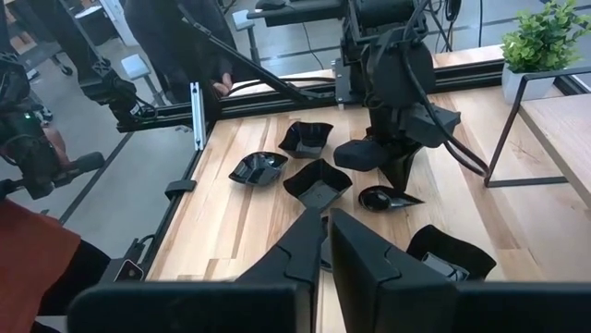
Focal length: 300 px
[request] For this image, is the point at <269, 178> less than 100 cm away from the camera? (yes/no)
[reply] Yes.
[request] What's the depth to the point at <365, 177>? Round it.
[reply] 51 cm.
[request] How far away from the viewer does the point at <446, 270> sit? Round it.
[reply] 37 cm.
